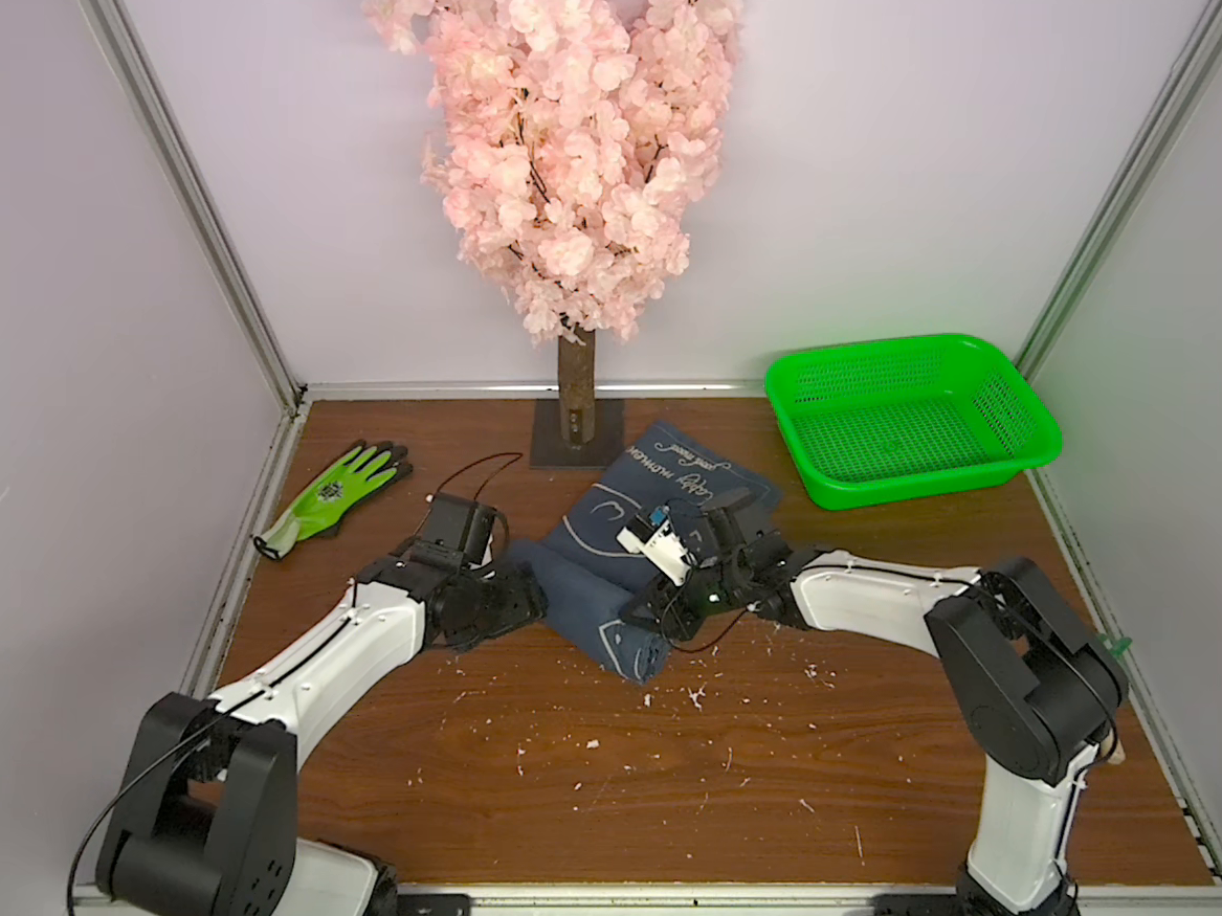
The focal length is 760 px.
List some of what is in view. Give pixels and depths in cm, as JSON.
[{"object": "green plastic basket", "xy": [915, 418], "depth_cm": 118.9}, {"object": "green black work glove", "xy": [371, 466], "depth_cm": 111.5}]
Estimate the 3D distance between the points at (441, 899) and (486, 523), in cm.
38.9
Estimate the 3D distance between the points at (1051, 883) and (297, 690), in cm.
61.4
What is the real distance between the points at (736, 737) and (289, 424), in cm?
85.9
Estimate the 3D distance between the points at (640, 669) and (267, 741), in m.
0.51
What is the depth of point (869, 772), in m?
0.86
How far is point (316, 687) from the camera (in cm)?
50.2
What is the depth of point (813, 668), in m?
0.93
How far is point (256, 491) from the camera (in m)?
1.18
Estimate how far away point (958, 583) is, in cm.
56.2
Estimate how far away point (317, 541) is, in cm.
105.5
